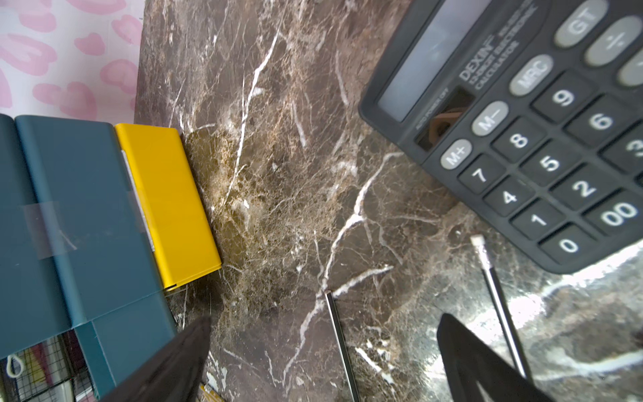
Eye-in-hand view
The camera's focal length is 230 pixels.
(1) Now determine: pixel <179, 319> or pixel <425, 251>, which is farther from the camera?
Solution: Pixel <179, 319>
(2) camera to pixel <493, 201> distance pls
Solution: Around 12.4 cm
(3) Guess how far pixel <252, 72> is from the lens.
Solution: Around 24.1 cm
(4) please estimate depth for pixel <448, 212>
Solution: Around 15.5 cm
